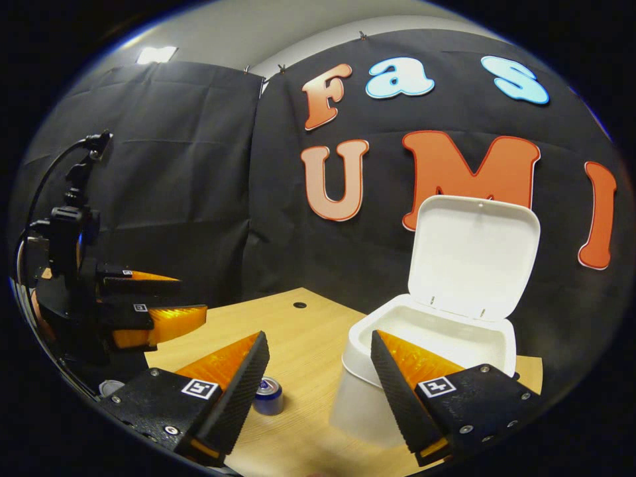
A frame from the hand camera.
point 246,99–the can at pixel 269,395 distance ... 1.275 m
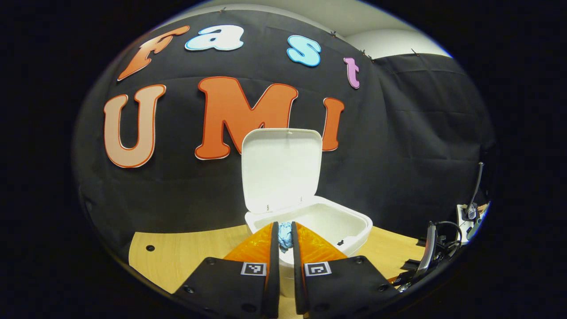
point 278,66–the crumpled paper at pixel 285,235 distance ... 0.479 m
